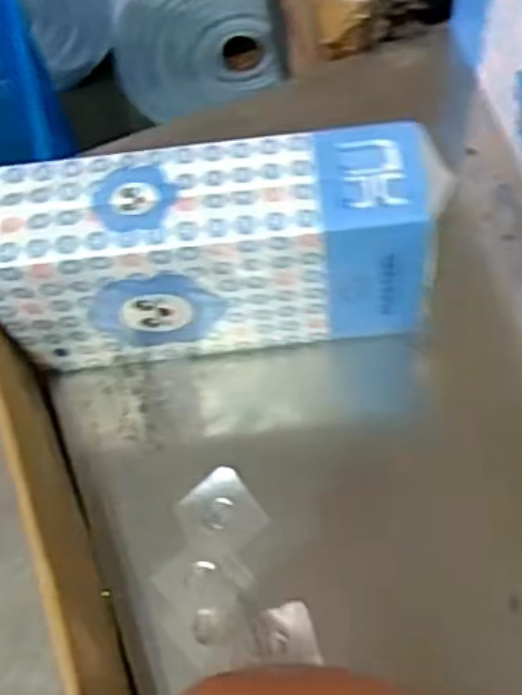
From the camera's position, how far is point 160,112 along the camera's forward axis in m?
1.877

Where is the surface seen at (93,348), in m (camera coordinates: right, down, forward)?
(-0.136, 0.001, 0.691)

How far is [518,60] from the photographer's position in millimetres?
688

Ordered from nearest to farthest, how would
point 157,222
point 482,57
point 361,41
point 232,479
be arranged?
point 157,222 → point 232,479 → point 482,57 → point 361,41

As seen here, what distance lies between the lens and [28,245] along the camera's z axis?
587 millimetres

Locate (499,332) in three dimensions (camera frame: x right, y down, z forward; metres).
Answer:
(0.227, -0.014, 0.786)

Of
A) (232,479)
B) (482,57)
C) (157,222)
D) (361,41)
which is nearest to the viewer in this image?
(157,222)

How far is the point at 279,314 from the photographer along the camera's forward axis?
0.659 meters

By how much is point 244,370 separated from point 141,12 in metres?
1.193

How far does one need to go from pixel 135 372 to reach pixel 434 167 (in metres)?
0.302

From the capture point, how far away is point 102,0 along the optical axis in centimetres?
195.4

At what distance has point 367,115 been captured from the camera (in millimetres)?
958

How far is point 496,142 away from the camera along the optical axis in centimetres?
80.5

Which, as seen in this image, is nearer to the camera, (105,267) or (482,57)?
(105,267)

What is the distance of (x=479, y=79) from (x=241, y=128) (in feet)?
0.943

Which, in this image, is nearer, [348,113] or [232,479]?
[232,479]

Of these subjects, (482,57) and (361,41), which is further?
(361,41)

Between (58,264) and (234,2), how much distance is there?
1.218 m

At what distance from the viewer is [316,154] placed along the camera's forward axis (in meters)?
0.597

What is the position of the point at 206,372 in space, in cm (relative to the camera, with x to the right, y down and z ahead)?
(-4.6, 2.1, 72.7)

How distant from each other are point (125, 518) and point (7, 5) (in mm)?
1181

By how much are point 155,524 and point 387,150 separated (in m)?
0.322

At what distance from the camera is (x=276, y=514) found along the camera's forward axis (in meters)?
0.643
